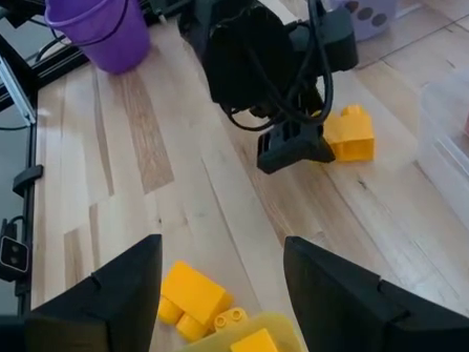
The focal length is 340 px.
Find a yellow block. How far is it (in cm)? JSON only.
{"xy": [195, 298], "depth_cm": 32.6}
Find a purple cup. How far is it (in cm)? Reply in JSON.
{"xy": [85, 19], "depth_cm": 52.1}
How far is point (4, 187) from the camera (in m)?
2.10
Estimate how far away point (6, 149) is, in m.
2.32
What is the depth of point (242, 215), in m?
0.39
